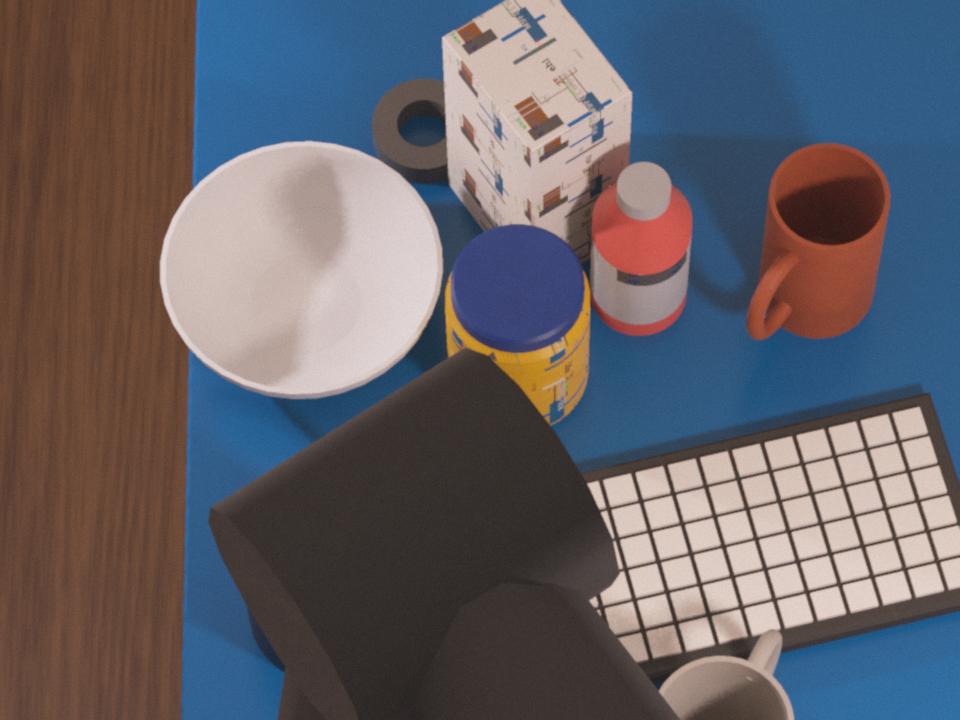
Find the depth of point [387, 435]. About 1.28 metres from the camera.
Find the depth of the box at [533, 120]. About 2.05 metres from the camera.
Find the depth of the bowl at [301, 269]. About 2.20 metres from the camera.
